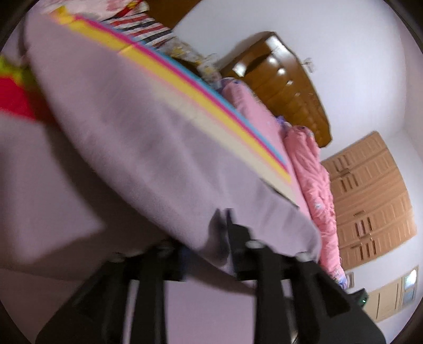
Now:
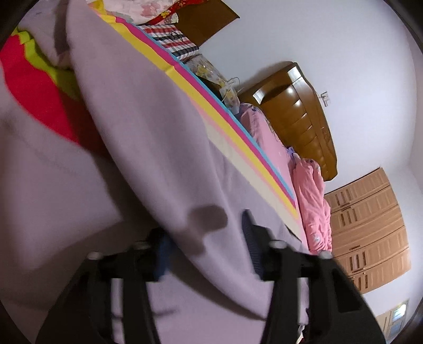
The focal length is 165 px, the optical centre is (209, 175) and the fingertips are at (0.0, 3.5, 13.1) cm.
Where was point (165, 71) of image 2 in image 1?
[119, 51]
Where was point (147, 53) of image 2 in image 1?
[102, 40]
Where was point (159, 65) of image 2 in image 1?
[113, 47]
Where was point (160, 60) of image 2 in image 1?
[115, 43]
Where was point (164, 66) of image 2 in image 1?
[118, 47]
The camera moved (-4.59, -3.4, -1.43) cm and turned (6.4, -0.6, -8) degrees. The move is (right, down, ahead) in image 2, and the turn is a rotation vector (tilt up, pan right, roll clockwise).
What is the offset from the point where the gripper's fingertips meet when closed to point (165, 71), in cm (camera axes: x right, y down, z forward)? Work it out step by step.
In image 1: (119, 51)
Lens distortion: too large to triangulate
Estimated depth ≈ 22.4 cm
Right of the camera ≈ -7.3 cm
Down from the camera ≈ -17.0 cm
Offset = (right, down, depth) - fingertips = (-7.3, -17.0, 22.4) - (0.0, 3.5, 13.1) = (-7.3, -20.5, 9.3) cm
Would closing now pinch that exact spot? no
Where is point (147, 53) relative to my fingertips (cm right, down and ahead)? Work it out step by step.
In image 1: (102, 40)
Lens distortion: too large to triangulate
Estimated depth ≈ 20.4 cm
Right of the camera ≈ -10.4 cm
Down from the camera ≈ -20.4 cm
Offset = (right, down, depth) - fingertips = (-10.4, -20.4, 20.4) - (0.0, 3.5, 13.1) = (-10.4, -23.9, 7.3) cm
Would closing now pinch that exact spot? no
